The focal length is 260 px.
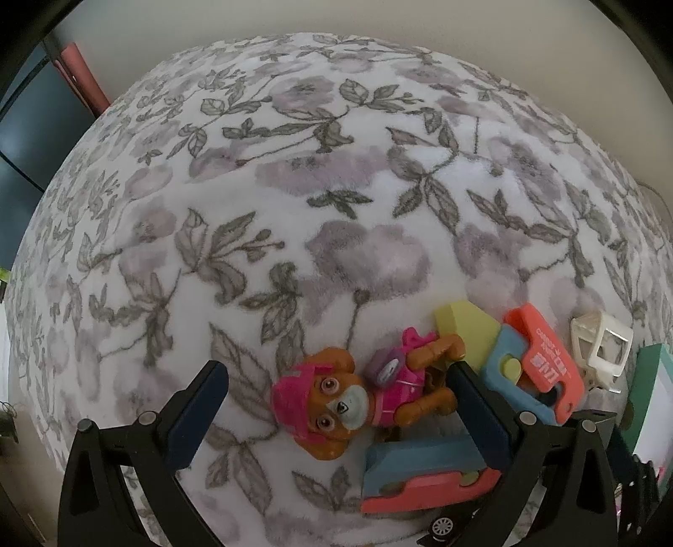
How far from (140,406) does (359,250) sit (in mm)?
171

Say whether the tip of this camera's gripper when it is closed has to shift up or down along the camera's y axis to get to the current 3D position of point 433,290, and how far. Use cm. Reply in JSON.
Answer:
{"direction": "up", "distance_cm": 3.4}

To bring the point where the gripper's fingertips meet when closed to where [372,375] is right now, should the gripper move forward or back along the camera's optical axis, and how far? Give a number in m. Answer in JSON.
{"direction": "back", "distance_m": 0.033}

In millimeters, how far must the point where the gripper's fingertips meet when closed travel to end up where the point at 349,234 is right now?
66

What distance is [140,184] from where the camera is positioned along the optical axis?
174 mm

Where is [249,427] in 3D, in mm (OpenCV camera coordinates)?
(-45, 72, 115)

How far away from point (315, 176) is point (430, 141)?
92mm

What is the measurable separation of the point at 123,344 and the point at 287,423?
0.14 meters

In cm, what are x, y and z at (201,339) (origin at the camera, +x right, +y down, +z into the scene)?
(-7.5, 2.8, 13.0)

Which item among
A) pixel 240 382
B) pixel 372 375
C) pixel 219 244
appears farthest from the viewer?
pixel 219 244

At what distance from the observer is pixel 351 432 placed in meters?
0.09

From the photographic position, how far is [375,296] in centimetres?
13.1

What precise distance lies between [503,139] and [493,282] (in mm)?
136

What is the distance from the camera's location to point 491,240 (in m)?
0.14

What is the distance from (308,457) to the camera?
110 mm

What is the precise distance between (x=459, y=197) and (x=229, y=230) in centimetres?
14.4

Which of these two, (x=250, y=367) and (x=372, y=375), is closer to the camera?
(x=372, y=375)

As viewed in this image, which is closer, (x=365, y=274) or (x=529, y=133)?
(x=365, y=274)

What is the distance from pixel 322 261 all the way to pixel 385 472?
0.351 ft

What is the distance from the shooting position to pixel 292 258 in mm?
139

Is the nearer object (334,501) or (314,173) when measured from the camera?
(334,501)

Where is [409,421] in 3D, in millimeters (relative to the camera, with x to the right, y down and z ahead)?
(30, 54, 92)

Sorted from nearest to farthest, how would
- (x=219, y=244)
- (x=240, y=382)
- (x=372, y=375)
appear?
(x=372, y=375) → (x=240, y=382) → (x=219, y=244)

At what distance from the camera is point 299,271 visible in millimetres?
137

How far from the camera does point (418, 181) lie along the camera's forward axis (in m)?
0.15

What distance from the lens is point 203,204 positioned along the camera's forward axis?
14.8cm

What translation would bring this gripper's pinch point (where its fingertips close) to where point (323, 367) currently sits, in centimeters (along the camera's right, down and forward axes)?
(-0.4, -0.4, -3.1)
